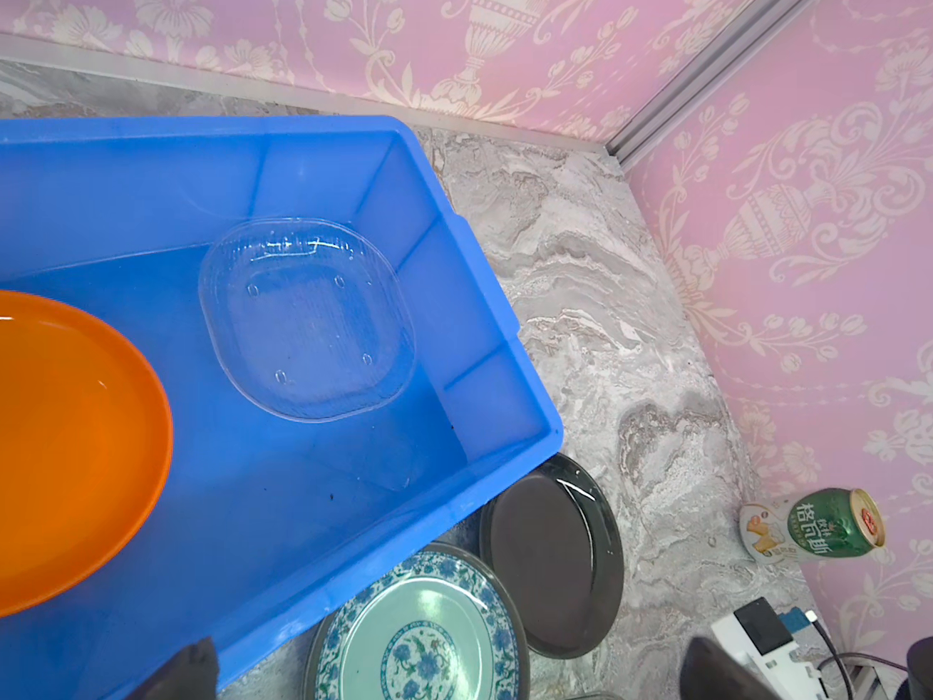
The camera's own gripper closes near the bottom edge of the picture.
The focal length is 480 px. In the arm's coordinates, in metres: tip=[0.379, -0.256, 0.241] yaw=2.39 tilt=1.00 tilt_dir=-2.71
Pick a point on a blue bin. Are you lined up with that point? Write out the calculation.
Blue bin: at (80, 213)
Going straight down, the gripper lands at: (282, 647)
Offset right in the image ≈ -0.119 m
Offset up in the image ≈ 0.195 m
Image right, in the arm's axes = (cos(yaw), sin(yaw)) = (cos(2.39), sin(2.39)) = (-0.731, 0.683)
Image up, in the arm's axes = (-sin(yaw), cos(yaw)) = (-0.683, -0.731)
Move = offset right × image right + offset up × image up = -0.119 × (-0.731, 0.683) + 0.195 × (-0.683, -0.731) = (-0.046, -0.224) m
New position = tip + move = (0.379, -0.256) + (-0.046, -0.224) = (0.333, -0.480) m
Distance to move = √((-0.046)² + (-0.224)²) = 0.229 m
Lined up (within 0.02 m)? 0.229 ≥ 0.02, so no
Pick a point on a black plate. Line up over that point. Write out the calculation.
Black plate: at (547, 528)
Going straight down, the gripper lands at: (282, 647)
Offset right in the image ≈ 0.230 m
Offset up in the image ≈ 0.076 m
Image right, in the arm's axes = (cos(yaw), sin(yaw)) = (cos(2.39), sin(2.39)) = (-0.731, 0.683)
Image up, in the arm's axes = (-sin(yaw), cos(yaw)) = (-0.683, -0.731)
Move = offset right × image right + offset up × image up = 0.230 × (-0.731, 0.683) + 0.076 × (-0.683, -0.731) = (-0.220, 0.102) m
New position = tip + move = (0.379, -0.256) + (-0.220, 0.102) = (0.159, -0.154) m
Distance to move = √((-0.220)² + 0.102²) = 0.242 m
Lined up to begin with (within 0.02 m)? 0.242 ≥ 0.02, so no
